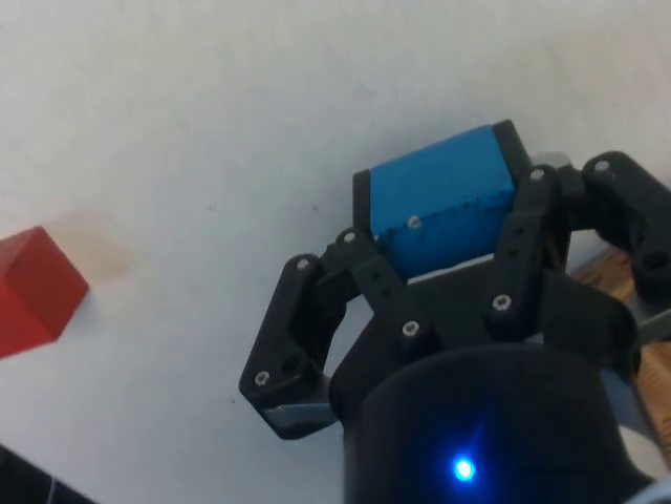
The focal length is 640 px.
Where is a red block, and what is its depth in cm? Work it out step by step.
Pixel: (43, 289)
Edges: (44, 230), (44, 342)
Apparent size = 342 - 230 = 112 px
Actual size: about 6.5 cm
Distance from the camera = focal length * actual size / apparent size = 640 * 6.5 / 112 = 37.1 cm
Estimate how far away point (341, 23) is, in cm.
29.5
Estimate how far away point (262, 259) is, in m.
0.374
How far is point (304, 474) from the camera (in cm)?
48.7
